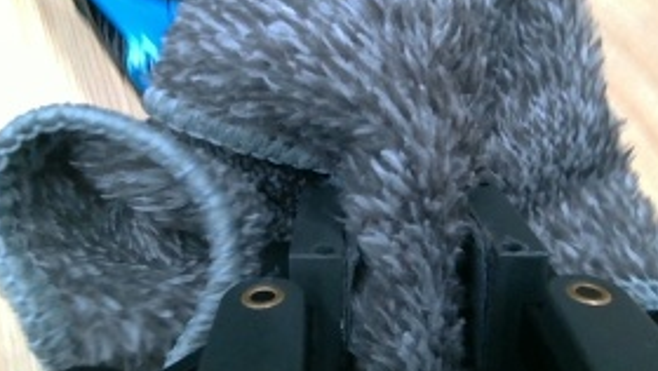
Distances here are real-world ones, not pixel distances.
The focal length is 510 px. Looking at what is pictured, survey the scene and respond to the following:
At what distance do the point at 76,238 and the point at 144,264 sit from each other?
1.4 cm

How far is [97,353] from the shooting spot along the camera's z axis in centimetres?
8.9

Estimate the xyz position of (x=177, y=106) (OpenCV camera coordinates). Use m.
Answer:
(-0.026, -0.014, 0.090)

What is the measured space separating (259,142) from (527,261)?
47mm

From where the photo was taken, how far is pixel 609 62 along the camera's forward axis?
14.7 centimetres

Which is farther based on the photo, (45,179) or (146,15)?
(146,15)

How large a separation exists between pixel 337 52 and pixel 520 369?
56 millimetres

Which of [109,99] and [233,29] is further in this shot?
[109,99]

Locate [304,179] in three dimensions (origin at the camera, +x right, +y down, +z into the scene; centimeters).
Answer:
(-0.4, -0.1, 9.4)

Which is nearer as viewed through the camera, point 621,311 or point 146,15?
point 621,311

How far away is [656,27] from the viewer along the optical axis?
0.153 m

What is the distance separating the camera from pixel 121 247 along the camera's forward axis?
0.324ft

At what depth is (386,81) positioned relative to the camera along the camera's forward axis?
0.082 metres

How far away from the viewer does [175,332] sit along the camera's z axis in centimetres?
9.1

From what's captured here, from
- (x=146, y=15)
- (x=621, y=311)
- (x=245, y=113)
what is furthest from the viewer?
(x=146, y=15)

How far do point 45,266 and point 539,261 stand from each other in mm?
84

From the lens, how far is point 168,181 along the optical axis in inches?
3.67

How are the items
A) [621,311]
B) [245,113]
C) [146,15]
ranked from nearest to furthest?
[621,311] → [245,113] → [146,15]

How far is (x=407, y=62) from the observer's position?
0.272 feet

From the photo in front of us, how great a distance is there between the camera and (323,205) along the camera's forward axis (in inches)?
3.42

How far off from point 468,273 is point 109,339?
6.2cm

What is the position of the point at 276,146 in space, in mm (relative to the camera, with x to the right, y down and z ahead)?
(-9, -7, 88)
